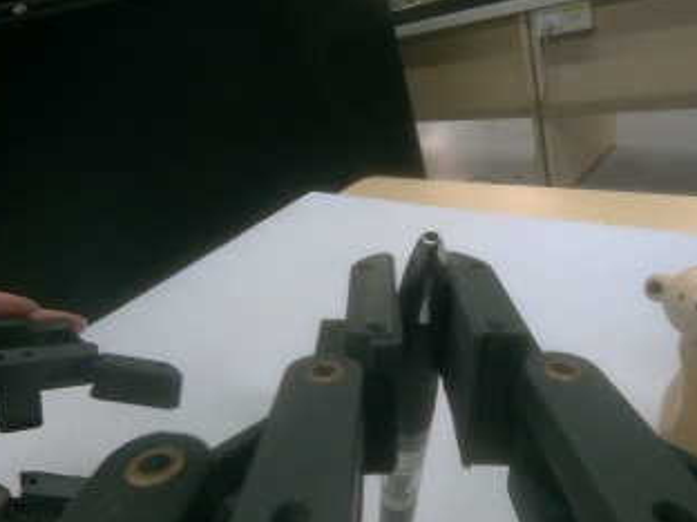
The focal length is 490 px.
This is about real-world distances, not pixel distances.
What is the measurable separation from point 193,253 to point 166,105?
37.9 cm

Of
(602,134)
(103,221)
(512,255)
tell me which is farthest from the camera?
(602,134)

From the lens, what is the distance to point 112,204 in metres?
1.174

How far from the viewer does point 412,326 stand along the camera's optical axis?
96 mm

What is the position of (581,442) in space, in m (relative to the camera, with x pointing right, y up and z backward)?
(0.027, -0.021, -0.054)

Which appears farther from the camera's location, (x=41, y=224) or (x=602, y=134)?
(x=602, y=134)

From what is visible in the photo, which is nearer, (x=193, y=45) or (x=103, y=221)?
(x=103, y=221)

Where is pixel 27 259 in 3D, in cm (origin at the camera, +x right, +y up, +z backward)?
(-68.8, 0.2, -107.8)

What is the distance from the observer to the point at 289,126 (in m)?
1.456

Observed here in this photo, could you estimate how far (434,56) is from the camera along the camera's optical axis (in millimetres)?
1762

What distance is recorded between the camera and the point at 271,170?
1.435 meters

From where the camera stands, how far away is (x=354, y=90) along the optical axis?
1418 mm

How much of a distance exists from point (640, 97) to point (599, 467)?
5.525 feet

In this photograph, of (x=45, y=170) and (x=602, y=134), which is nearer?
(x=45, y=170)

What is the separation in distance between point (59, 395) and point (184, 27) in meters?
1.110

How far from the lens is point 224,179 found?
134.7cm

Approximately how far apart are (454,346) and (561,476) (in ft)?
0.108

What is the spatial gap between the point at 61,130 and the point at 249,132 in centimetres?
45.8

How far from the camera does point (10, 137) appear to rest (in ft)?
3.413

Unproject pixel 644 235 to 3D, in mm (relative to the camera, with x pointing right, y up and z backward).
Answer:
(219, 19, -346)

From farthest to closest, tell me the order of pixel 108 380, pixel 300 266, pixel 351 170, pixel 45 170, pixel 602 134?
pixel 602 134, pixel 351 170, pixel 45 170, pixel 300 266, pixel 108 380

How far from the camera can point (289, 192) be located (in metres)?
1.476

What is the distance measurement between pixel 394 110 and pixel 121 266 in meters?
0.843
